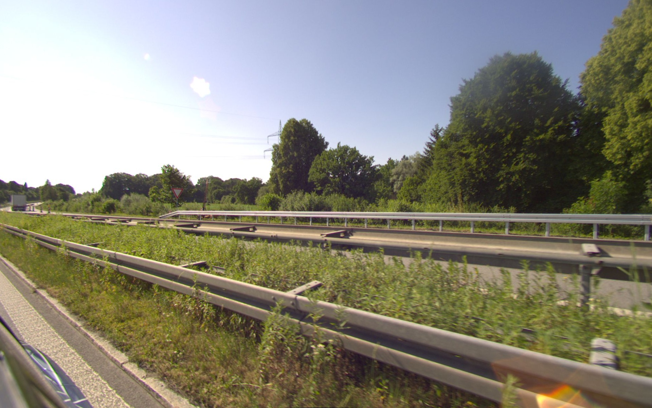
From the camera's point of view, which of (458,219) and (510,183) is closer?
(458,219)

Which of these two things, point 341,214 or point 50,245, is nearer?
point 50,245

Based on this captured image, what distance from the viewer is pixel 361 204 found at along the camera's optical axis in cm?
2176

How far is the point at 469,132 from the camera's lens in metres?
38.1

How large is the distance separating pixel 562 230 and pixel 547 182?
25.3 m

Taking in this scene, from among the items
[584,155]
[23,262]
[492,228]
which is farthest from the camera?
[584,155]

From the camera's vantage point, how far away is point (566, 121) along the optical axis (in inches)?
1375

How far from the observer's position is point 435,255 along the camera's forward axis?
3.17 m

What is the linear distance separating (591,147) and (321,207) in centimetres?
2767

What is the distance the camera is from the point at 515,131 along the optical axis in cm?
3485

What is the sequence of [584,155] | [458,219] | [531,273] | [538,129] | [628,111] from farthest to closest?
[538,129]
[584,155]
[628,111]
[458,219]
[531,273]

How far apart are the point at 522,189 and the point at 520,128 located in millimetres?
6818

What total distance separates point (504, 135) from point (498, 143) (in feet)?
19.8

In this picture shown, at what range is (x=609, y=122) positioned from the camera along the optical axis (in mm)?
29235

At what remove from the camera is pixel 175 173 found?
43580 mm

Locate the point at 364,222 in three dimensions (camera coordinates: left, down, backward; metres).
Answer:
(-2.26, 0.99, -17.57)

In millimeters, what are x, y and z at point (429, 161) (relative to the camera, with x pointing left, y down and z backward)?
(-18482, -6842, -57487)

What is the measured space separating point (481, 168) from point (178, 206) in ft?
120

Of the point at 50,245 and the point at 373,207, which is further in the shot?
the point at 373,207

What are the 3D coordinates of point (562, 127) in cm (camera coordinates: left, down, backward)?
(-2421, -732, -3400)

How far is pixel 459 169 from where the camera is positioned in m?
37.9

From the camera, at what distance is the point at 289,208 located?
23706 mm

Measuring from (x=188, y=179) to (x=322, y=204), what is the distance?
25921mm
